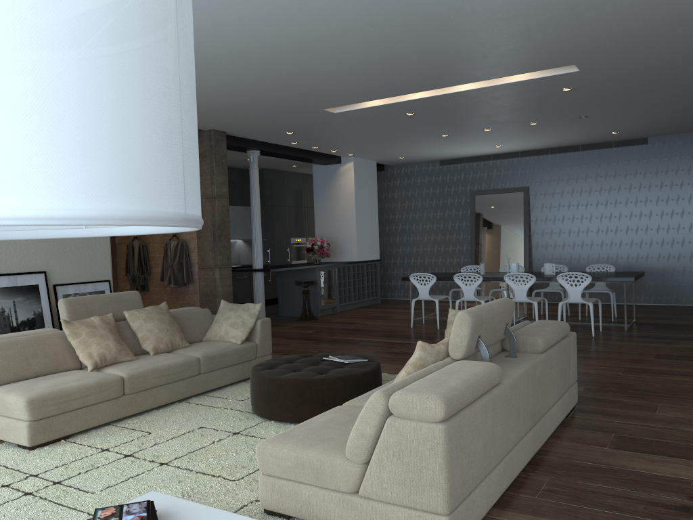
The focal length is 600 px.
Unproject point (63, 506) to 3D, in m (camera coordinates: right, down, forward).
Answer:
(-1.46, 1.27, 3.10)

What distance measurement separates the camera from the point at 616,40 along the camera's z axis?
206 inches

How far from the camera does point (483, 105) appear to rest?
762 centimetres

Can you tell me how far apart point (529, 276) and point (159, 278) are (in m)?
5.56

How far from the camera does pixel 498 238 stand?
39.7 ft

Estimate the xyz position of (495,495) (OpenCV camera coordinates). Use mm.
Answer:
(709, 1126, 2864)

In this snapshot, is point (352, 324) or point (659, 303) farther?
point (659, 303)

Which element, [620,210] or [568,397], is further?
[620,210]

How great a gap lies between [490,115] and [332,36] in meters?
4.01

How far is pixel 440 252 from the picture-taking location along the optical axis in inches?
507

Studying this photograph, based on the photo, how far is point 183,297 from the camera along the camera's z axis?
30.0 feet

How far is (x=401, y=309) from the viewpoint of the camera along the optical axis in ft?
37.5

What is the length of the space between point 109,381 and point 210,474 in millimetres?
1473

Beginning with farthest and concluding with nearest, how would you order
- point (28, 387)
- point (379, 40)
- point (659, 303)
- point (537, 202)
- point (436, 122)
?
point (537, 202) > point (659, 303) > point (436, 122) > point (379, 40) > point (28, 387)

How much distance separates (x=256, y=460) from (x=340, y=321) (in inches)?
250

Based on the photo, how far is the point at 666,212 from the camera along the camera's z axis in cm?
1059

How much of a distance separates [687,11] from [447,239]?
834 cm

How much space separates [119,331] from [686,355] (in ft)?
18.7

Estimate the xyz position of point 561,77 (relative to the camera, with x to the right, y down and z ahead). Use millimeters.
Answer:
(2292, -1946, 6403)

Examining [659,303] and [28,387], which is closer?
[28,387]

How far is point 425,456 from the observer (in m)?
2.43

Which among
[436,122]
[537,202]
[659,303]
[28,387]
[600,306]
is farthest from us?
[537,202]

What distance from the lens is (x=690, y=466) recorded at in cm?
336
